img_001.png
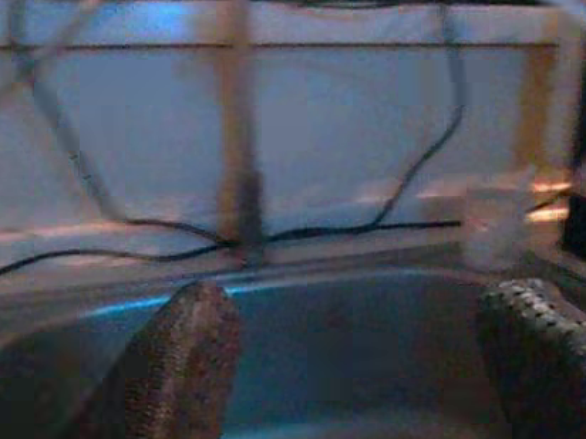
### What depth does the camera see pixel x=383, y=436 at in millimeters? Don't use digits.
Five hundred fifty-two millimetres

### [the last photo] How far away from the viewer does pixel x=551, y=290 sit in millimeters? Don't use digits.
Ninety millimetres

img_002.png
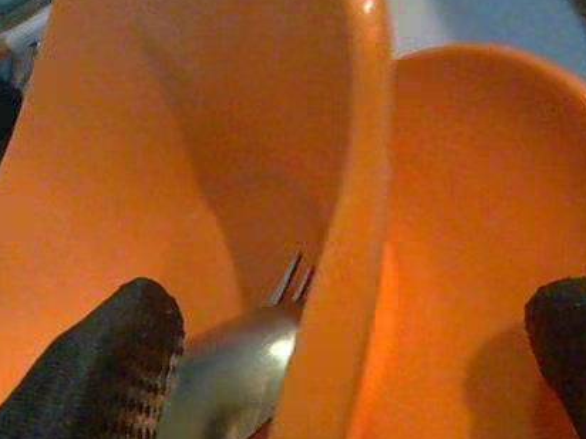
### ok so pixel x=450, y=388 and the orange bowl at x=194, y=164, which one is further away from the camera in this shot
The orange bowl at x=194, y=164

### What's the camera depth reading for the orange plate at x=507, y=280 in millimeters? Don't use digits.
One hundred eleven millimetres

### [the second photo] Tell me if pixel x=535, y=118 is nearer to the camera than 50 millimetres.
No

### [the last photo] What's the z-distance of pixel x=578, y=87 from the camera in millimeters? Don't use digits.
One hundred seven millimetres

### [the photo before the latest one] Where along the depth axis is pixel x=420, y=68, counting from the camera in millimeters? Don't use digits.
Five hundred ninety-one millimetres

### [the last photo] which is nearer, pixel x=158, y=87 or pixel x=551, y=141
Pixel x=551, y=141

